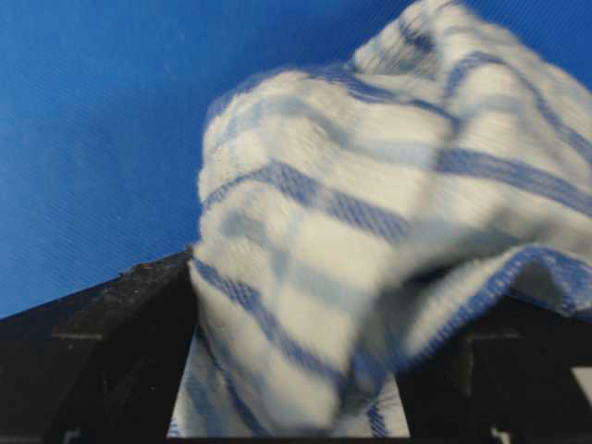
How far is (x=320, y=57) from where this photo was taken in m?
0.201

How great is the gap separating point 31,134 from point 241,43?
78 millimetres

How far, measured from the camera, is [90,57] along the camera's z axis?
0.668ft

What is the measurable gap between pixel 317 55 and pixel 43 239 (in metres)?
0.111

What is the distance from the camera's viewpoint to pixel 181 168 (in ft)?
0.662

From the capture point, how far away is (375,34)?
199 millimetres

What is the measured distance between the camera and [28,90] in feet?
0.669

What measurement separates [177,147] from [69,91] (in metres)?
0.042

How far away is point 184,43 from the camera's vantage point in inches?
7.99

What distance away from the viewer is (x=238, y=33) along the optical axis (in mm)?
202

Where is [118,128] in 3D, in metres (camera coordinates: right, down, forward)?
(-0.059, -0.035, 0.203)

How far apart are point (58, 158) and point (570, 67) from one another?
0.570ft

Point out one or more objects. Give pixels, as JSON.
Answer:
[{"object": "towel", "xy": [371, 260]}]

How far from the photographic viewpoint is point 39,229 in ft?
0.667

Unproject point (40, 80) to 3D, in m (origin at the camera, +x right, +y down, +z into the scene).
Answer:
(-0.086, -0.051, 0.204)
